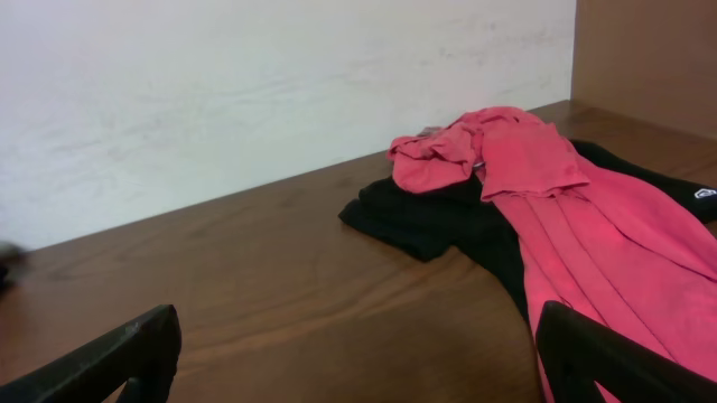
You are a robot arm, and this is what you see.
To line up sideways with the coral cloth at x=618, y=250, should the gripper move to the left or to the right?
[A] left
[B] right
B
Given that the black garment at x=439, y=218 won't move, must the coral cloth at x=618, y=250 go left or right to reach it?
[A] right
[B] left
B
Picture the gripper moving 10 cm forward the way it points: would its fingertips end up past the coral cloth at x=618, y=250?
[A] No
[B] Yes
A
